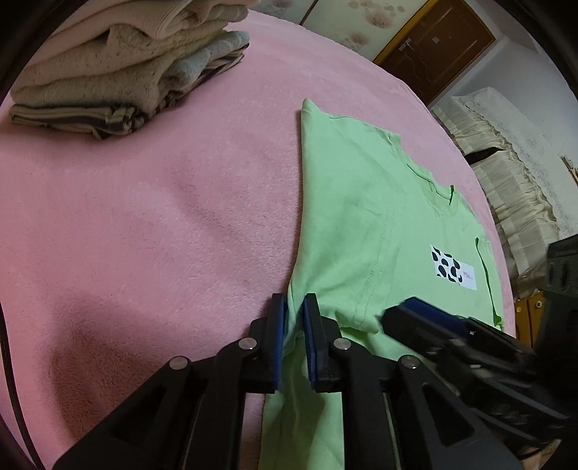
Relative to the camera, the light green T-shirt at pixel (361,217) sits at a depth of fifteen centimetres.
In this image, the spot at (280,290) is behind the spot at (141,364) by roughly four centimetres.
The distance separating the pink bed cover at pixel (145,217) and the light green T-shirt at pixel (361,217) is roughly thirteen centimetres.
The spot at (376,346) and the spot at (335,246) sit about seven centimetres from each other.
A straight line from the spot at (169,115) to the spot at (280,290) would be fourteen centimetres long.
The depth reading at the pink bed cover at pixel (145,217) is nine centimetres.
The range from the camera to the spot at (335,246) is thirteen centimetres.
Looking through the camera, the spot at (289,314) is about ten centimetres away.
